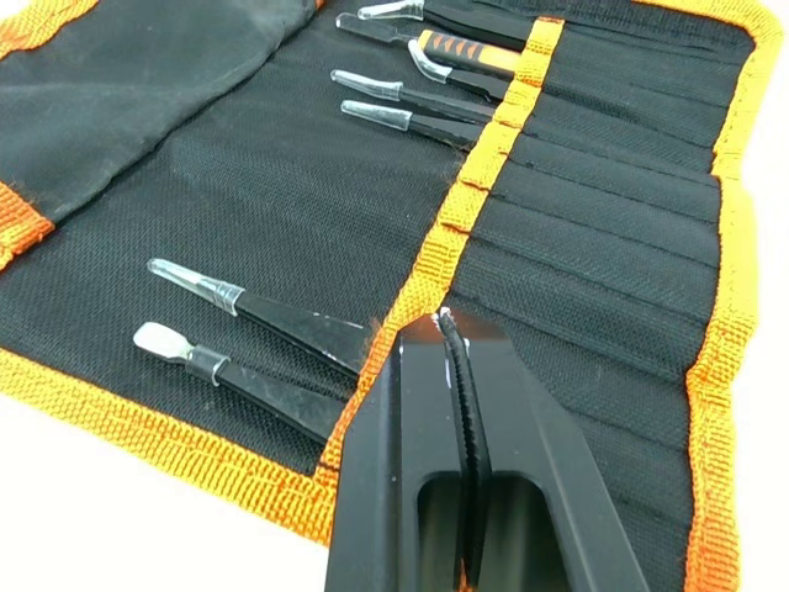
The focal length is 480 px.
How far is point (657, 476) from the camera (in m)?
0.095
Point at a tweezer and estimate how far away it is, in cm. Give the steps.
Position in the image: (470, 111)
Edge pixels: (330, 73), (489, 118)
Size in the image = √((489 − 330)² + (118 − 73)²) = 165 px
Actual size ≈ 5.6 cm
Distance from the camera = focal length × actual size / size in the image = 480 × 5.6 / 165 = 16.3 cm
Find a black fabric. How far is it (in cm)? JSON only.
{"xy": [297, 202], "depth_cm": 13.0}
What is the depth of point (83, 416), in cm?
9.7
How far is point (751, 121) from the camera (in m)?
0.159
